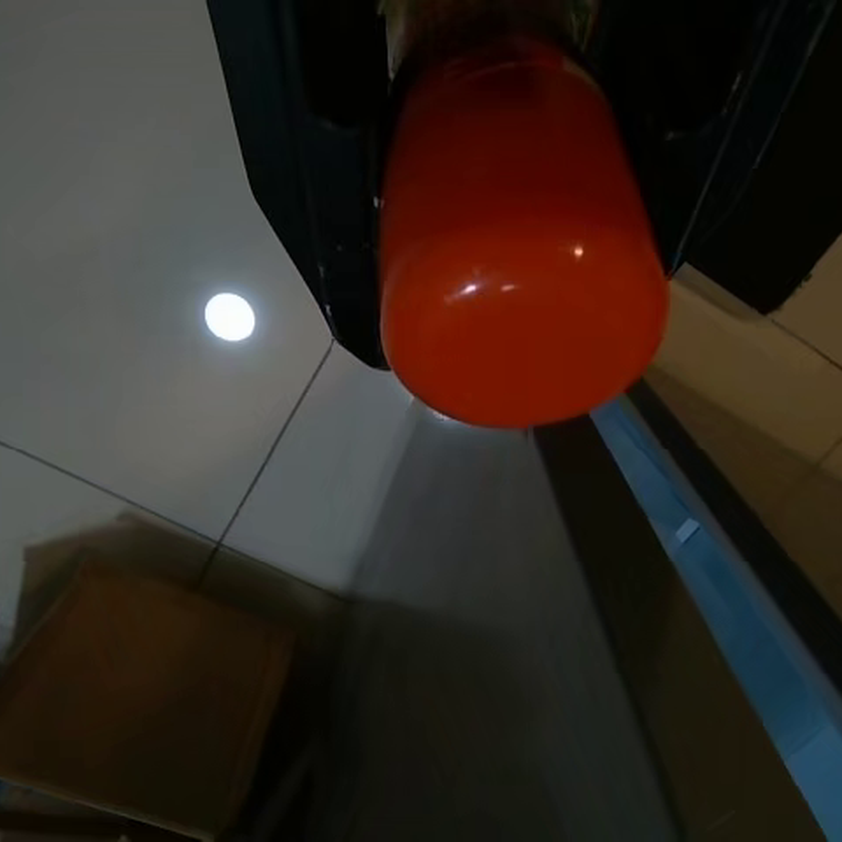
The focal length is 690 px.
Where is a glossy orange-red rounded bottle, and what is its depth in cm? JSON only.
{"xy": [521, 230], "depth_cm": 5.7}
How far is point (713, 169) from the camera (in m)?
0.070
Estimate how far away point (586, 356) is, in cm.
6.3
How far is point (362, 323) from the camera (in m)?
0.081
